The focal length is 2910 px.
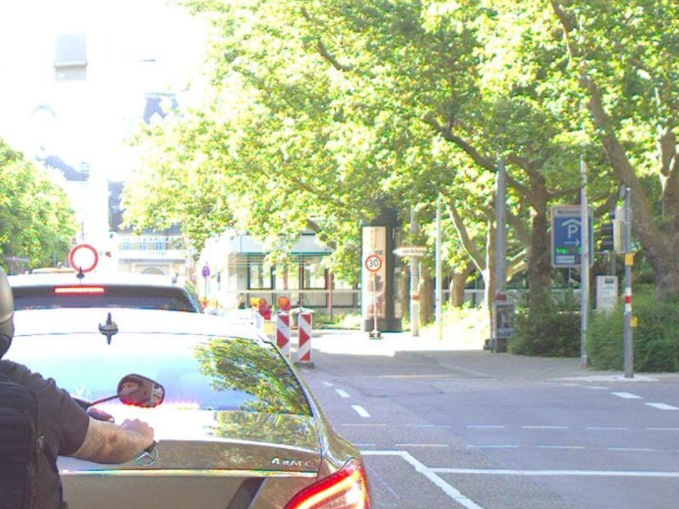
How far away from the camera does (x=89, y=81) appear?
51.9 metres

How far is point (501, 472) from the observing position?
24.8 m

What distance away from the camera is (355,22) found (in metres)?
75.2

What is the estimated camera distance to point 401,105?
73.1 metres

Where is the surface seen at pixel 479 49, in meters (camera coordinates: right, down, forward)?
(3.35, -4.86, 70.00)

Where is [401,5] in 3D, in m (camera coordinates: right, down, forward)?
(1.50, -5.95, 70.47)

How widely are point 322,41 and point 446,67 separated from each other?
24.4 ft

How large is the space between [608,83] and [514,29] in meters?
3.08

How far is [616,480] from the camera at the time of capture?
942 inches

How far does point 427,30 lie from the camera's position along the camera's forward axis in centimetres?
6976

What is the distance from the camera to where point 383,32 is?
71.5 m

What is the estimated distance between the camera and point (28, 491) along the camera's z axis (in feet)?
23.2

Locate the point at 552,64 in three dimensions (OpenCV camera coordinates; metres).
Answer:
(4.31, -3.81, 59.33)

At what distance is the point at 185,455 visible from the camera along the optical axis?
31.7ft
